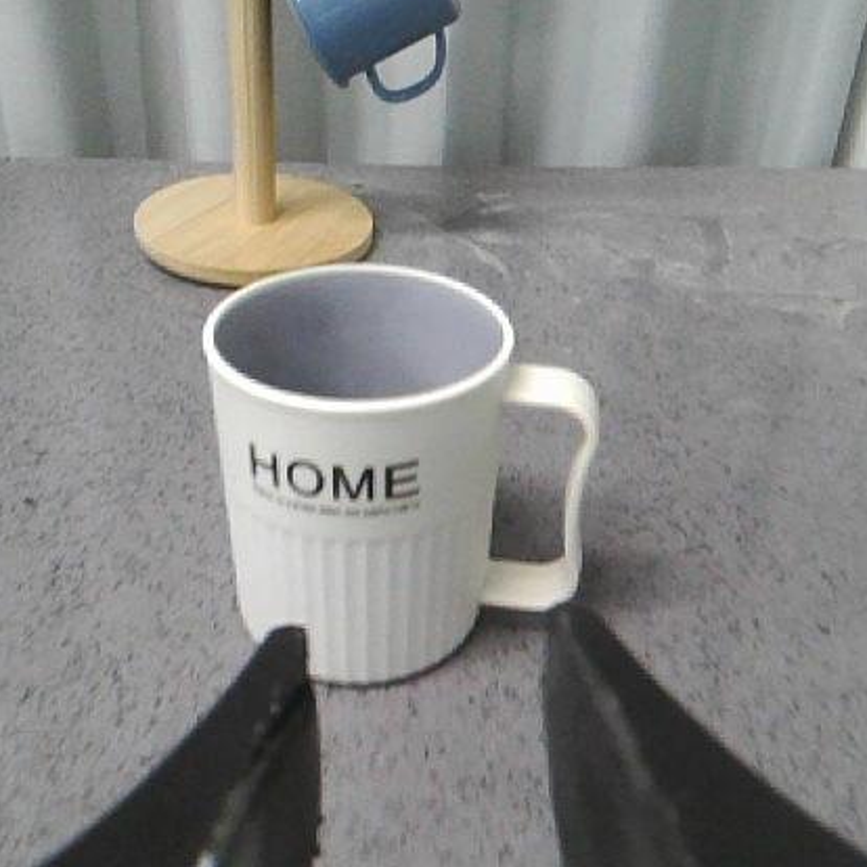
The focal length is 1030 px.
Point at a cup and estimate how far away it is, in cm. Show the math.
Pixel: (361, 380)
Opposite edges: (385, 267), (439, 661)
Size in the image = √((439 − 385)² + (661 − 267)²) = 398 px
Physical size ≈ 11.8 cm
Depth = focal length × physical size ÷ size in the image = 1030 × 11.8 ÷ 398 = 30.5 cm
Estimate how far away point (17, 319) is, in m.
0.48
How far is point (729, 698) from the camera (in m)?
0.30
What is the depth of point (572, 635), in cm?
10.5
